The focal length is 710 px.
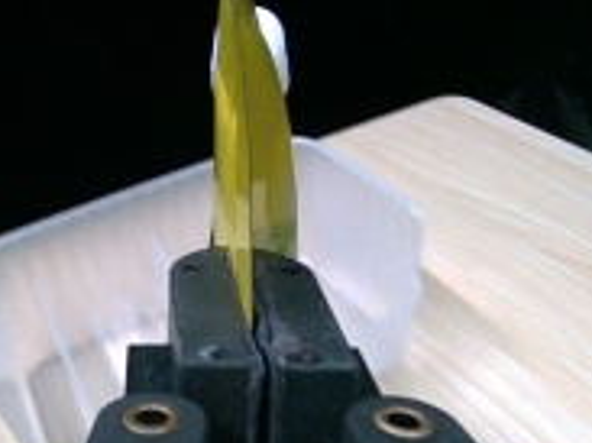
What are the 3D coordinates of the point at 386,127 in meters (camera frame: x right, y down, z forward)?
(0.078, -0.085, 0.668)

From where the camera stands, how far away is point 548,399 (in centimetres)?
39.4

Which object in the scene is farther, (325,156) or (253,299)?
(325,156)

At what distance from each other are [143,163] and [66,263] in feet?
2.363

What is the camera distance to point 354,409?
73 mm

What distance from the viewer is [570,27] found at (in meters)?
1.430

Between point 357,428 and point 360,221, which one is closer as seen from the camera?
point 357,428

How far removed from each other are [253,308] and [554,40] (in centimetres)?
149.1

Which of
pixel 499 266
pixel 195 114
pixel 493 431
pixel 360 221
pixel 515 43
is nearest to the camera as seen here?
pixel 493 431

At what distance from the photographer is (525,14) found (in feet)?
4.818

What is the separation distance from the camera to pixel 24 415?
12.96 inches

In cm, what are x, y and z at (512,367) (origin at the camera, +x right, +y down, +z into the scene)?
(11.7, 8.1, 41.6)

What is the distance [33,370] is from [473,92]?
1.244 metres

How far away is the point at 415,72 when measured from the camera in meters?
1.397

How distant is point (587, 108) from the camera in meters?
1.476

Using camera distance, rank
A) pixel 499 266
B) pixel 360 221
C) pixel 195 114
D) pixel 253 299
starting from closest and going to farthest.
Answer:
pixel 253 299 < pixel 360 221 < pixel 499 266 < pixel 195 114

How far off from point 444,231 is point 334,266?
9.7cm

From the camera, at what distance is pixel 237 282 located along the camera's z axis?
0.097 m

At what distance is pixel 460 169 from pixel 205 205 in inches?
8.84

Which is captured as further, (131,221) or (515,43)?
(515,43)

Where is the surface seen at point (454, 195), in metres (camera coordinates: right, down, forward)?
(0.116, -0.019, 0.564)

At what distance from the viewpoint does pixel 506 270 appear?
48.6 centimetres

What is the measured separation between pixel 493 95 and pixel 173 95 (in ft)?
2.405
